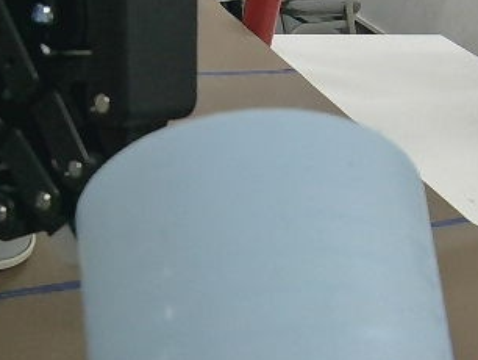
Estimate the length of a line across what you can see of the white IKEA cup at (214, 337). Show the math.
True size ~ 7.2 cm
Endpoints: (89, 352), (443, 310)
Size in the image = sqrt((443 - 89)**2 + (352 - 310)**2) = 356 px
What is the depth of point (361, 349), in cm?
12.8
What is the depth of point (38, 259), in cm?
64.5
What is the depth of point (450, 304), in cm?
69.8
